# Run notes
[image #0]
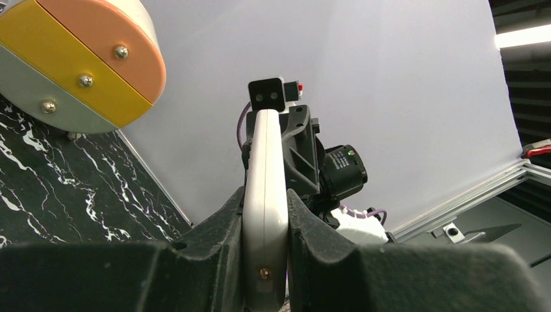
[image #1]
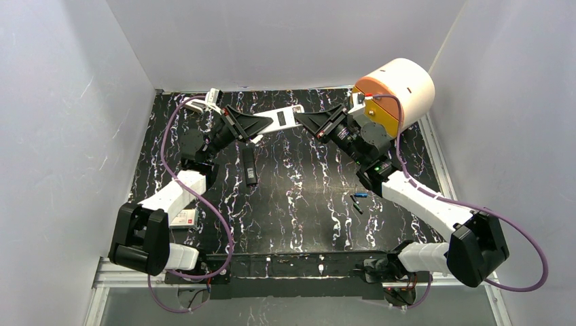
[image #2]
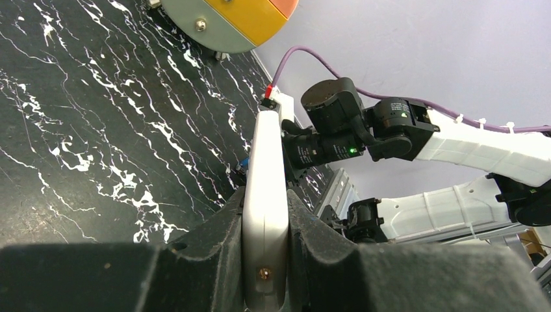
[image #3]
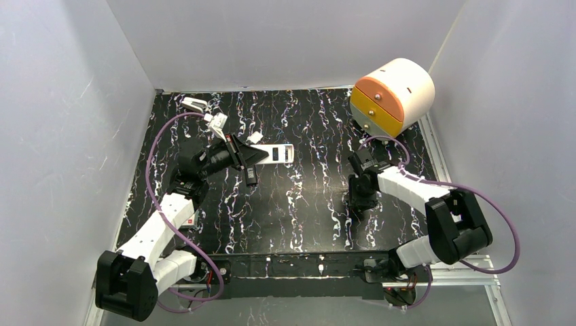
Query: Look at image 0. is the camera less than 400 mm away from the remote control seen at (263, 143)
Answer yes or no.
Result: Yes
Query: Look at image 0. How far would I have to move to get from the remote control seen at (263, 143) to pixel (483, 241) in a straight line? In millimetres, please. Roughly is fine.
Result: 887
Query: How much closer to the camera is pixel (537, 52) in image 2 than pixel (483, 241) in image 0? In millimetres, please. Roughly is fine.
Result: 205
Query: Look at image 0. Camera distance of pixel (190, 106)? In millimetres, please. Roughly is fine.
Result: 758
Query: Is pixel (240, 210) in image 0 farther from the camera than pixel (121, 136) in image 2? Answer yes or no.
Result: No
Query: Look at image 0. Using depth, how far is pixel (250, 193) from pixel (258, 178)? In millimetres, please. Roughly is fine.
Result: 10
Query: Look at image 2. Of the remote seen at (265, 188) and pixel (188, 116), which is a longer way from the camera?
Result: pixel (188, 116)
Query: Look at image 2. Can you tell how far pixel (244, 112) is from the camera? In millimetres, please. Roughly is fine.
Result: 607
